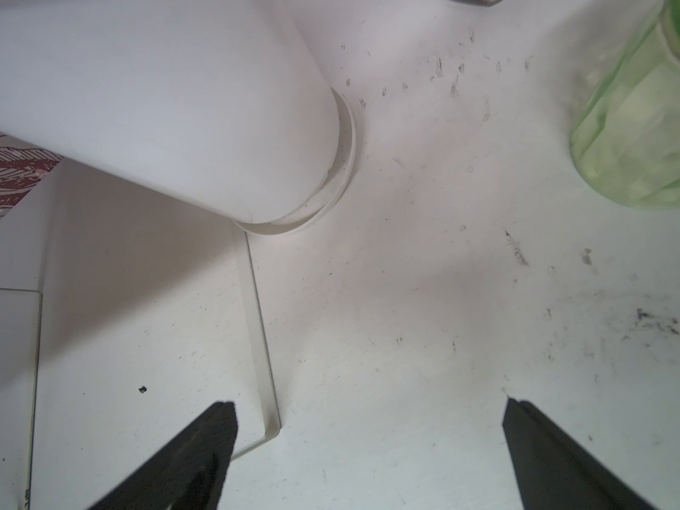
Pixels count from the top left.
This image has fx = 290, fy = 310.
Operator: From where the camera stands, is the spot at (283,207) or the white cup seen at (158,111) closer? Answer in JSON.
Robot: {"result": "white cup seen at (158,111)"}
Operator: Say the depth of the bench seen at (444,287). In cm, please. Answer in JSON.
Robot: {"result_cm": 16.8}
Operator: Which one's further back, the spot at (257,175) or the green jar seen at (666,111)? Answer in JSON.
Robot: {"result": "spot at (257,175)"}
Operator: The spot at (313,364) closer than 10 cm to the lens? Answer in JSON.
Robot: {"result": false}
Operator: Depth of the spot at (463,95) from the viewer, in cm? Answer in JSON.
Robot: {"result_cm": 18.5}
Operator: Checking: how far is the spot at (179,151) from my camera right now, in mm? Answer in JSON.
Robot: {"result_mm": 118}
